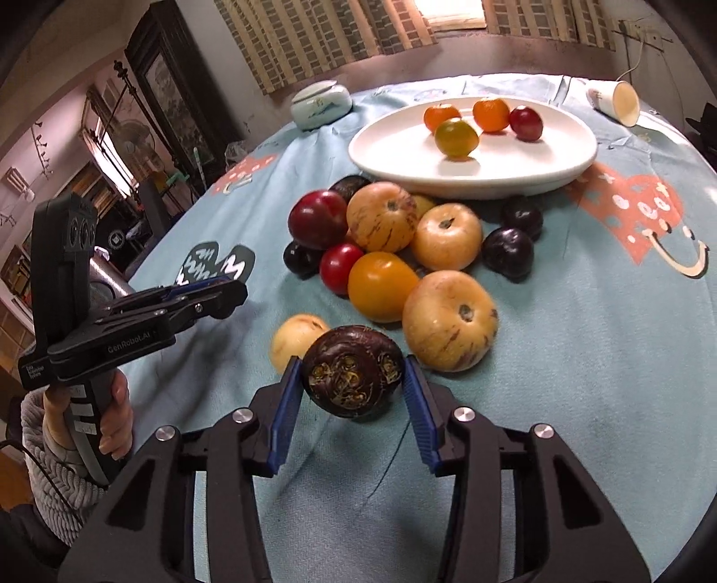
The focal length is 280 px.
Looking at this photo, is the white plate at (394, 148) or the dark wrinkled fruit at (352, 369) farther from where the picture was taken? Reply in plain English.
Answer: In terms of distance to the camera, between the white plate at (394, 148) and the dark wrinkled fruit at (352, 369) the larger belongs to the white plate.
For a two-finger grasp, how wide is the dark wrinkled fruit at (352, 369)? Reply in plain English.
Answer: The width of the dark wrinkled fruit at (352, 369) is 1.5 in.
